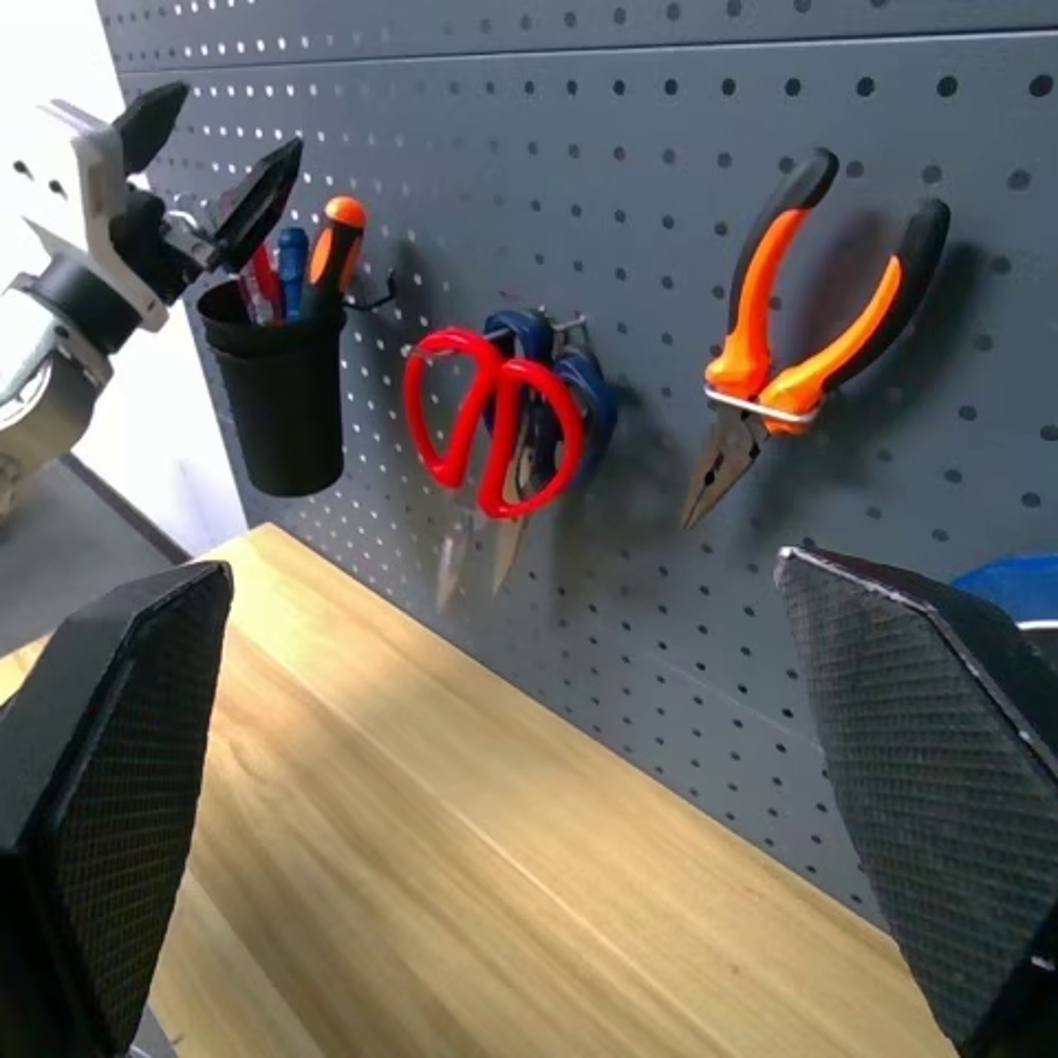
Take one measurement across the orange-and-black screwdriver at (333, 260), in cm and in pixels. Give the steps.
True span ≈ 6.4 cm
Edges: (316, 318), (352, 200)
Apparent span = √((352 - 316)² + (318 - 200)²) = 123 px
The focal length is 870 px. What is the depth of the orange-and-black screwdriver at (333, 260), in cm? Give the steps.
Distance = focal length × true span / apparent span = 870 × 6.4 / 123 = 45.3 cm
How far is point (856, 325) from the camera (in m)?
0.28
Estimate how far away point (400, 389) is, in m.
0.57
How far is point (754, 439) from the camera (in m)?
0.33
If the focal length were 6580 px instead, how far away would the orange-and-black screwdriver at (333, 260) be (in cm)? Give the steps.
Distance = focal length × true span / apparent span = 6580 × 6.4 / 123 = 342.4 cm
